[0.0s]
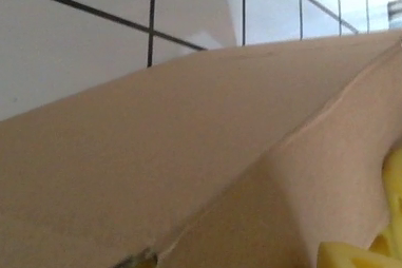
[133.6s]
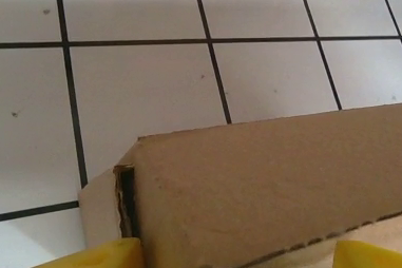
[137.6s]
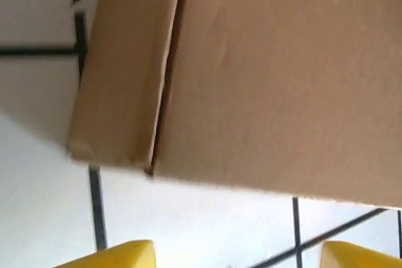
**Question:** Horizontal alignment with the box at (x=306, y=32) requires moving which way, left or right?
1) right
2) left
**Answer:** 1

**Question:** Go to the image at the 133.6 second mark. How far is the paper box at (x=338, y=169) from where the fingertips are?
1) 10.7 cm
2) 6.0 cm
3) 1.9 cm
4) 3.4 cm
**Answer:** 4

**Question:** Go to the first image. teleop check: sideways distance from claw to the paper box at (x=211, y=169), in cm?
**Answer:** 0.6 cm left.

